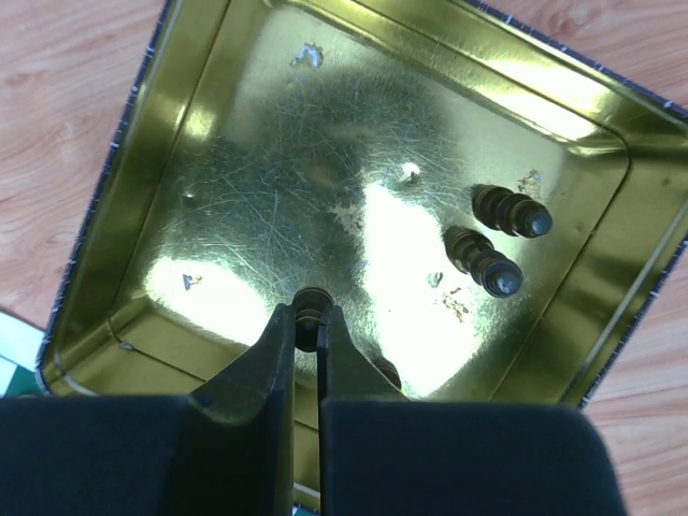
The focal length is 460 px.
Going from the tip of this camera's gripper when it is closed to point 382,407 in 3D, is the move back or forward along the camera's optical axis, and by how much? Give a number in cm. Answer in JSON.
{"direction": "back", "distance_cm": 11.6}

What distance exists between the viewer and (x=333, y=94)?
0.595 ft

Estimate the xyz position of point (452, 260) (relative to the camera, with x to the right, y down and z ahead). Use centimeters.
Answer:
(4.4, 0.1, 19.0)

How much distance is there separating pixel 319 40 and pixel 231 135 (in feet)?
0.166

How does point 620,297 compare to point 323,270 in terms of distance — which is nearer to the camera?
point 620,297

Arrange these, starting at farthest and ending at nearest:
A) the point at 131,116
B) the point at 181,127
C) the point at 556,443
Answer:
the point at 181,127
the point at 131,116
the point at 556,443

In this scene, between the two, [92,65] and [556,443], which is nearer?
[556,443]

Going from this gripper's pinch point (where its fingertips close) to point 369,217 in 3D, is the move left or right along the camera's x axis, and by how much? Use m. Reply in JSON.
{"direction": "right", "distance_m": 0.021}

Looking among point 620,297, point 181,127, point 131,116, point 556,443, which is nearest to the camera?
point 556,443

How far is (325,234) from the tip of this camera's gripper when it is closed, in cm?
5.3

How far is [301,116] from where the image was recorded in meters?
0.183

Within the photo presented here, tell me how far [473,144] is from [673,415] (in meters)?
0.155

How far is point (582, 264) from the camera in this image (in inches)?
7.42

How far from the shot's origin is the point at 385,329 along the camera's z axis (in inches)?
7.99

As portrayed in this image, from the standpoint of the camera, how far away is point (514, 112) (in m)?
0.182

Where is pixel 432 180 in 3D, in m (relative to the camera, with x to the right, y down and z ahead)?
(0.036, -0.032, 0.189)

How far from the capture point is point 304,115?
0.183 meters

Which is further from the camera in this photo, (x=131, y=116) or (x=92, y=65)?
(x=92, y=65)

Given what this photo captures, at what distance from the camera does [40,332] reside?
0.204 metres

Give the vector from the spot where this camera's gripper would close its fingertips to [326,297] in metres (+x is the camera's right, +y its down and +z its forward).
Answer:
(0.004, -0.004, 0.023)

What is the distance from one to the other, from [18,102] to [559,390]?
0.239 meters

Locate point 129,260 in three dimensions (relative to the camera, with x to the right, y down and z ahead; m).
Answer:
(-0.089, 0.001, 0.188)

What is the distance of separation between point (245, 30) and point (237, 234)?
80 mm

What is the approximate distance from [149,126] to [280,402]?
115 millimetres

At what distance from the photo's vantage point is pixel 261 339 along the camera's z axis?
4.37 inches

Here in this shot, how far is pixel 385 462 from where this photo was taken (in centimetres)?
3.1
